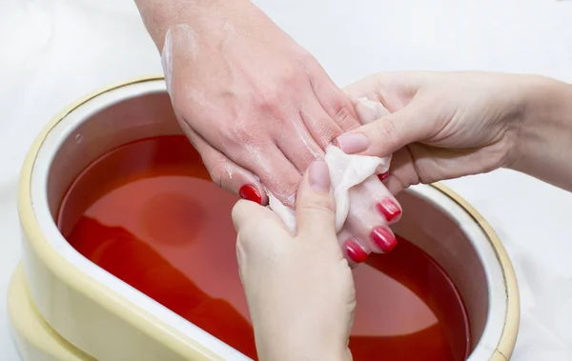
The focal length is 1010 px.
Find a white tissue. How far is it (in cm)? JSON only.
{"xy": [343, 170], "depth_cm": 63.2}
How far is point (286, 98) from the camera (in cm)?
67.7
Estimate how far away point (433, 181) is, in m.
0.70
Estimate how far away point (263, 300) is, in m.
0.54
